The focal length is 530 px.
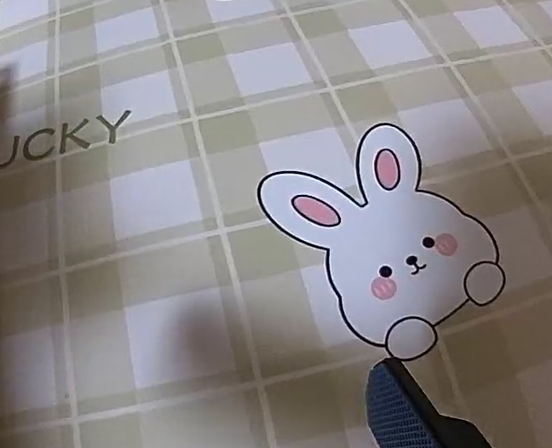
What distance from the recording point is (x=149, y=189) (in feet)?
0.71

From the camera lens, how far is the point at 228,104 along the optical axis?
9.43 inches

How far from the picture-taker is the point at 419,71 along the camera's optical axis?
246 mm

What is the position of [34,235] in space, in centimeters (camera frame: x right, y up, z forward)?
(-10.2, -0.5, 20.7)

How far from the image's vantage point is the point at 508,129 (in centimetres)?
22.6

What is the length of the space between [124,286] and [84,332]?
2.3cm

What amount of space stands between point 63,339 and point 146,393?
4.0 cm

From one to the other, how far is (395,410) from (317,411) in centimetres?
7.0

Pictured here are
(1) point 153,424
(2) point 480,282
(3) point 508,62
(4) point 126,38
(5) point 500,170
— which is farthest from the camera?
(4) point 126,38

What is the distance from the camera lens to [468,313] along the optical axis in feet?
0.60

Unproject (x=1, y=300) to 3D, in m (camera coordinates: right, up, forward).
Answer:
(-0.111, -0.031, 0.191)

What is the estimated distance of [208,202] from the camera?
212mm

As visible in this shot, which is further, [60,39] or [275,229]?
[60,39]

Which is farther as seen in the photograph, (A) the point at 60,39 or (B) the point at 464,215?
(A) the point at 60,39

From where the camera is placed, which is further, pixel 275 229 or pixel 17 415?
pixel 275 229

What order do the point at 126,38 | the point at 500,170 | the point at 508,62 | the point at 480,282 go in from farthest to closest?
the point at 126,38
the point at 508,62
the point at 500,170
the point at 480,282

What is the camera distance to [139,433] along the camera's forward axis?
0.537ft

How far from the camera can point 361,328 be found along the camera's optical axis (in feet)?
0.60

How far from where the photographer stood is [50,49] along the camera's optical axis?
0.896 feet

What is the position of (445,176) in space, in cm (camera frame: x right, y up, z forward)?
(7.2, 2.0, 21.4)

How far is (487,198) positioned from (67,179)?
0.597ft

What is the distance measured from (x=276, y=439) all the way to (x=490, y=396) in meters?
0.08

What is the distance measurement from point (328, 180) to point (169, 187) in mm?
66
